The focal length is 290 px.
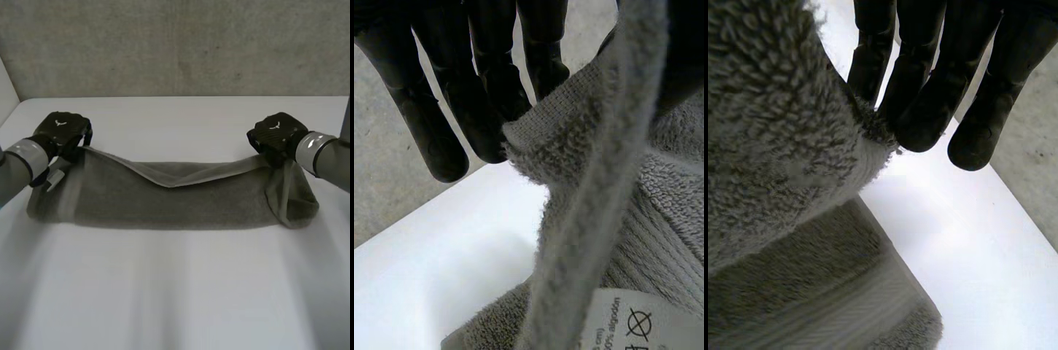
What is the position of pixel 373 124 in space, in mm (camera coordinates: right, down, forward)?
(-254, -81, 467)

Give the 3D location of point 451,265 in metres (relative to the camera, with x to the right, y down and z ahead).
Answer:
(-0.090, 0.105, 0.333)

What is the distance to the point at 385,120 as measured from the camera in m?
0.476

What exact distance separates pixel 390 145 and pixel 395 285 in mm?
240

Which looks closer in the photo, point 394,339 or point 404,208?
point 394,339

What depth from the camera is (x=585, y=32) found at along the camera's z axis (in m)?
0.655

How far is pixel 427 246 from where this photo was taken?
1.284ft

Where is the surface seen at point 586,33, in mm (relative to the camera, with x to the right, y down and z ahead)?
(134, -325, 657)

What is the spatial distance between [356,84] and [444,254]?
305 mm

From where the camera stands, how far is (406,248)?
16.20 inches

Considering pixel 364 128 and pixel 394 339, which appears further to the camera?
pixel 364 128

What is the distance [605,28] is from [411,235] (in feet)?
2.053

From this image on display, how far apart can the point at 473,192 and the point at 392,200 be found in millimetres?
147

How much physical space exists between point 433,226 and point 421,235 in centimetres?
2.1

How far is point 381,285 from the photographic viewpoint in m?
0.357

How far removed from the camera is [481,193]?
0.456 metres

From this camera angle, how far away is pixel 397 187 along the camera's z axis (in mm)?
497

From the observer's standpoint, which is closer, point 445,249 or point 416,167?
point 445,249

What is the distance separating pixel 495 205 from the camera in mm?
402

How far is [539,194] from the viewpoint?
37.1 cm

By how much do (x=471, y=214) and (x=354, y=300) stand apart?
0.577 feet
